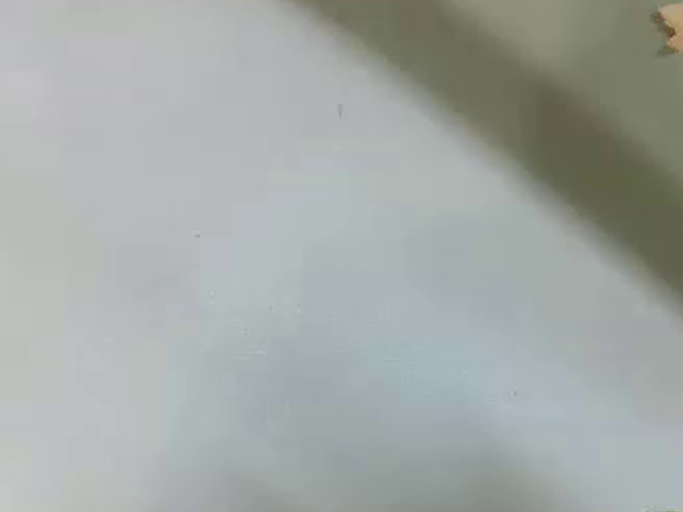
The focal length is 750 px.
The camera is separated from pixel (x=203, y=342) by 9.5 in.
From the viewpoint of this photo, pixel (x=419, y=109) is 10.1 in away.
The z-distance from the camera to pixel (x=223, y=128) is 10.0 in.
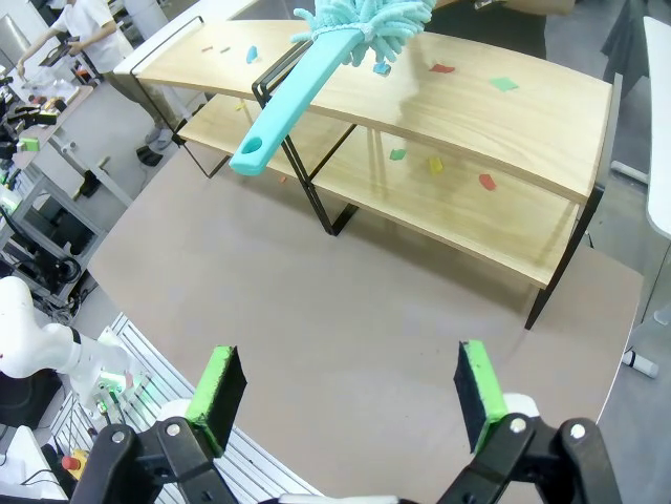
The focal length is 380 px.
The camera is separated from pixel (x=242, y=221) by 32.6 in.
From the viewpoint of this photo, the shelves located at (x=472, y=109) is 14.1 in away.
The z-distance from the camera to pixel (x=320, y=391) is 23.8 in.
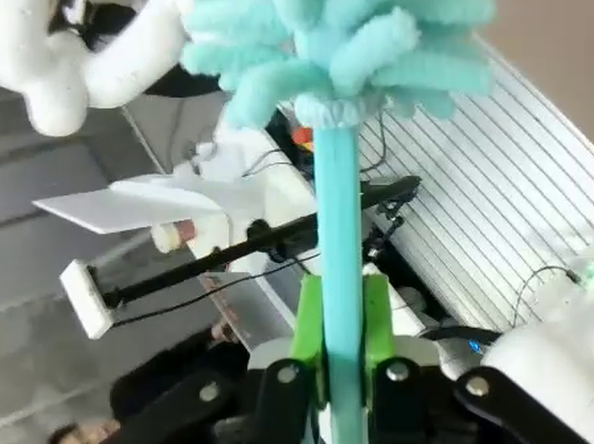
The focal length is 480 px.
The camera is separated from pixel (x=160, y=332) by 120.1 in.
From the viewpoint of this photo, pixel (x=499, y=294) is 35.0 in away.
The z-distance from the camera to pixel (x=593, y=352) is 20.2 in.
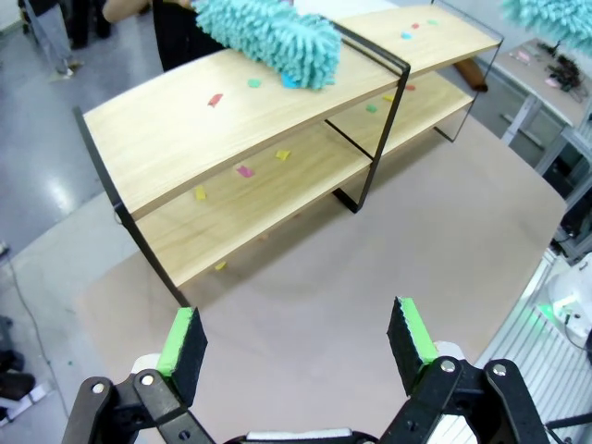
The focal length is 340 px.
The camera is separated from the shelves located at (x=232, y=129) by 13.9 in.
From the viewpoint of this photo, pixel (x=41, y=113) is 83.5 in away.
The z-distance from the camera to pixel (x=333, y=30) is 15.4 in.
